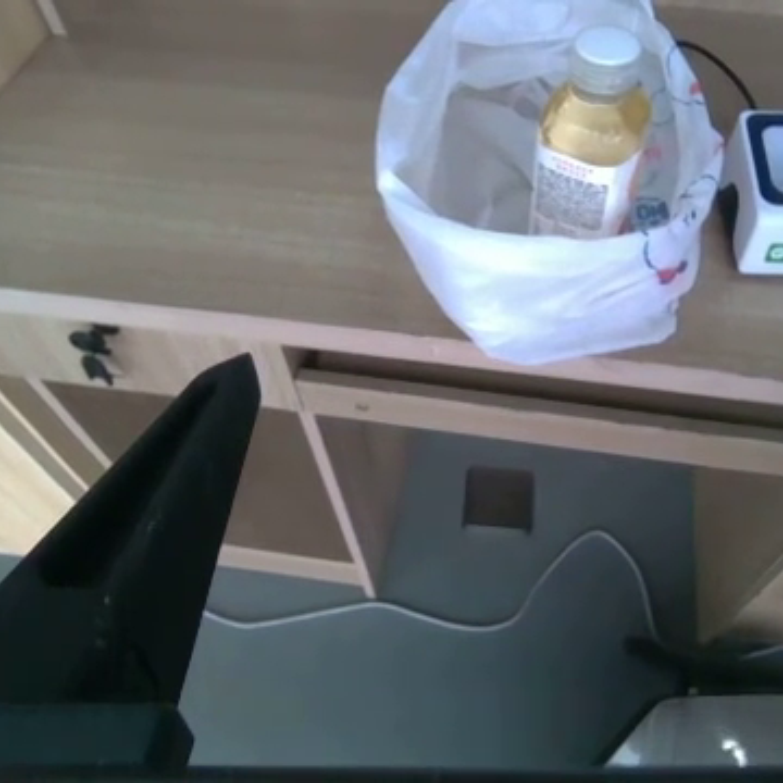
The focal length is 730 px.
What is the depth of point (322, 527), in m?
1.036
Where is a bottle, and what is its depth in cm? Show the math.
Location: (594, 122)
Edge pixels: (540, 122), (642, 146)
Span in pixels = sqrt((642 - 540)**2 + (146 - 122)**2) = 105 px
True span ~ 6.1 cm
Distance from the camera = focal length * true span / span in pixels = 730 * 6.1 / 105 = 42.4 cm
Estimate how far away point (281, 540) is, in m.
1.027
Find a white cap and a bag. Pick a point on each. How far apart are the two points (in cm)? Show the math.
White cap: at (607, 44), depth ~ 38.5 cm
Bag: at (555, 296), depth ~ 42.1 cm
Gap in the image plane ~ 13.3 cm
Depth gap = 42.1 - 38.5 = 3.6 cm
Straight-line distance = sqrt(gap in the image plane**2 + depth gap**2) = sqrt(13.3**2 + 3.6**2) = 13.8 cm
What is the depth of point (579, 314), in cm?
43.6
